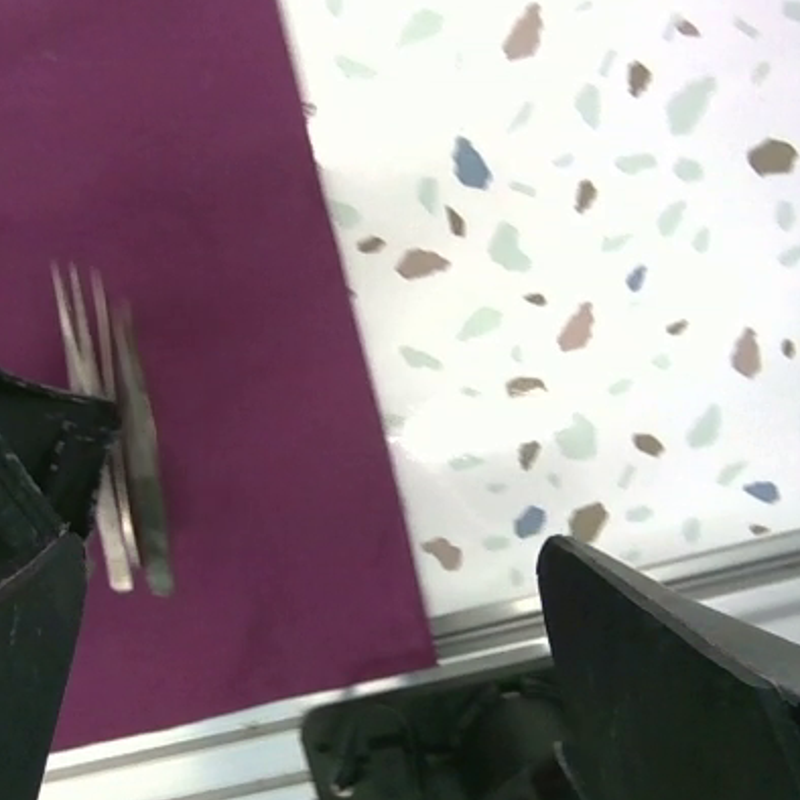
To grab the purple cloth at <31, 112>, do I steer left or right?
left
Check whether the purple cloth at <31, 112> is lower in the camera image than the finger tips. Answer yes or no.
no
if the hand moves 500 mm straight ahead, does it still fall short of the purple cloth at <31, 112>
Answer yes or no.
no
